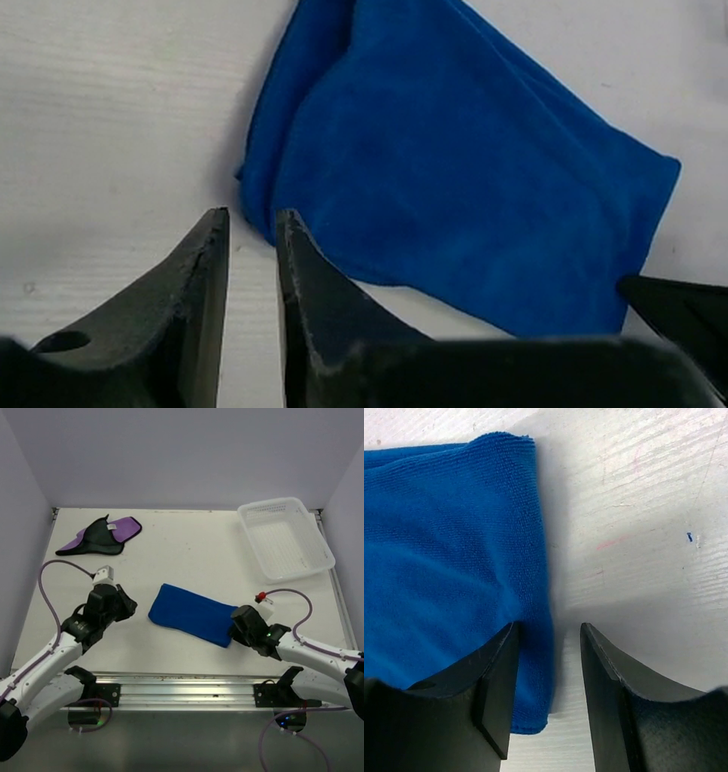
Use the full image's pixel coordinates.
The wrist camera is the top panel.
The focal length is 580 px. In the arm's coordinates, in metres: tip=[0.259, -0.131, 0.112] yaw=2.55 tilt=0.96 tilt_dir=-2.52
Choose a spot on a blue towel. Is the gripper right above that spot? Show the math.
Blue towel: at (456, 175)
Going straight down, the gripper lands at: (149, 186)
Error right in the image ≈ 0.160 m
Error up in the image ≈ 0.000 m
Image right, in the arm's axes = (cos(yaw), sin(yaw)) = (cos(2.55), sin(2.55)) = (-0.830, 0.558)
Image up, in the arm's axes = (-sin(yaw), cos(yaw)) = (-0.558, -0.830)
Move = error right · image right + error up · image up = 0.160 · (-0.830, 0.558) + 0.000 · (-0.558, -0.830) = (-0.133, 0.089) m
Goal = tip + move = (0.259, -0.131) + (-0.133, 0.089) = (0.126, -0.042) m
Distance to move = √((-0.133)² + 0.089²) = 0.160 m
Lined up (within 0.02 m)? 0.160 ≥ 0.02, so no
